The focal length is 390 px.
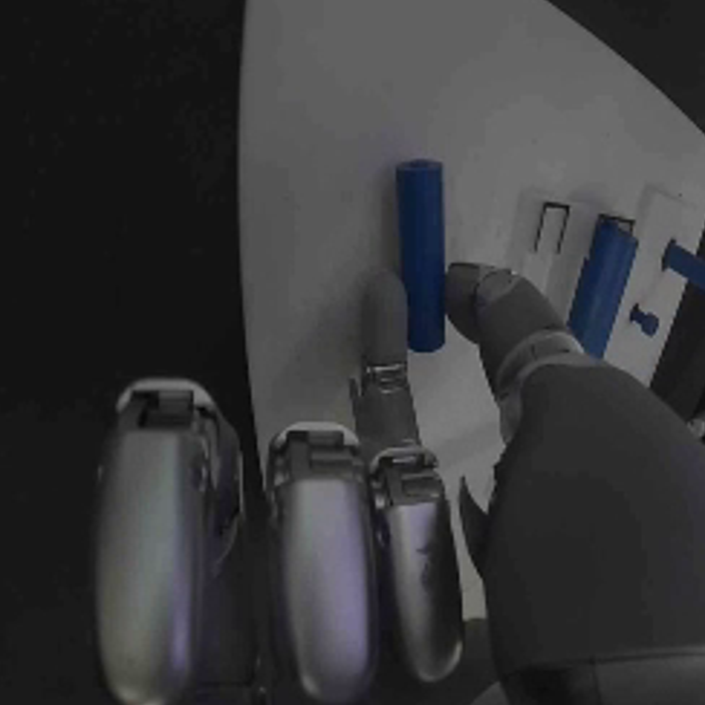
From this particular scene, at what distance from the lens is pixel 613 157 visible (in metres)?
0.170

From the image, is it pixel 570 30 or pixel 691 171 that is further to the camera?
pixel 691 171

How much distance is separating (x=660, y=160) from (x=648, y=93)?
0.148ft

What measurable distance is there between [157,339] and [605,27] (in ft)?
0.705

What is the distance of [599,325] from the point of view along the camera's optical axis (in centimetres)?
17.2

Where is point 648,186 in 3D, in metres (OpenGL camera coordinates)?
(0.184, 0.094, -0.194)

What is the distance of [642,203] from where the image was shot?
19.7 cm

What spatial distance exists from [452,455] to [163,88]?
0.565 ft

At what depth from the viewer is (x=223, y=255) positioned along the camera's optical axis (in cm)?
11.5

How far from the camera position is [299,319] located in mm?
131

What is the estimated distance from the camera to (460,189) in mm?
141

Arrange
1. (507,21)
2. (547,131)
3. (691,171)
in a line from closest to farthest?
1. (507,21)
2. (547,131)
3. (691,171)

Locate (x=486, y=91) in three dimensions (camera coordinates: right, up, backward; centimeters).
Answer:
(4.6, 8.0, -12.9)

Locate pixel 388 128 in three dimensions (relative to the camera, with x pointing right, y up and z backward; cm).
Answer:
(0.9, 5.8, -12.1)

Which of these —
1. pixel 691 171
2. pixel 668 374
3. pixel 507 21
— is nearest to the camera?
pixel 507 21

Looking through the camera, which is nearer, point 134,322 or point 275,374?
point 134,322

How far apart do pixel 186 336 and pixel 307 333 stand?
4.0 cm

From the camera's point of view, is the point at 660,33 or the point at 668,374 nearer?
the point at 660,33

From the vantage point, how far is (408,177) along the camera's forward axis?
11.6 centimetres

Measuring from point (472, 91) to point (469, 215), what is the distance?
0.129 feet

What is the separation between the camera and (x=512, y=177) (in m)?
0.149

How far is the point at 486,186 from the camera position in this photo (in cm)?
14.5

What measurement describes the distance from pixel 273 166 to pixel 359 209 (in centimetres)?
3.1
